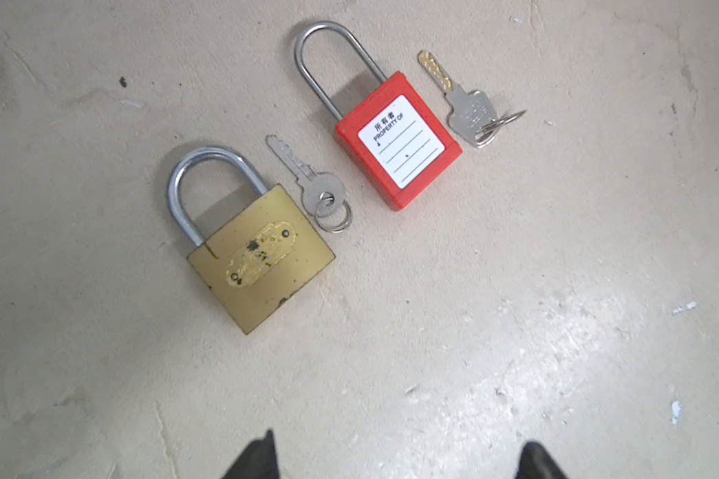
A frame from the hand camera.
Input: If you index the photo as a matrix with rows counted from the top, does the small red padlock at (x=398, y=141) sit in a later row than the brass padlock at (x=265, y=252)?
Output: no
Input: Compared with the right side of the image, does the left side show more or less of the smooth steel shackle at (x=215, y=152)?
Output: more
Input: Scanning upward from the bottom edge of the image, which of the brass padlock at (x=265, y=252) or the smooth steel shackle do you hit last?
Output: the smooth steel shackle
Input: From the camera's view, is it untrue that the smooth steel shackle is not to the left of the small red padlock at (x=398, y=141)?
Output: yes
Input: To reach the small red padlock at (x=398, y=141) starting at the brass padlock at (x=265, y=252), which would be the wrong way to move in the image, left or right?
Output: left
